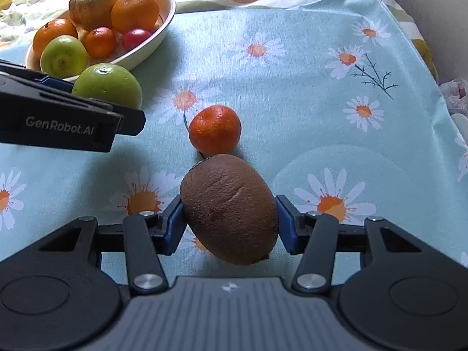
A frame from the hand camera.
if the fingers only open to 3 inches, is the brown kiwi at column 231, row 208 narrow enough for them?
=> yes
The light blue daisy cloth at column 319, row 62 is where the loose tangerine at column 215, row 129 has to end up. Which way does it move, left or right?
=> right
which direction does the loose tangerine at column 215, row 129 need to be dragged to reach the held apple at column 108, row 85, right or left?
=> left
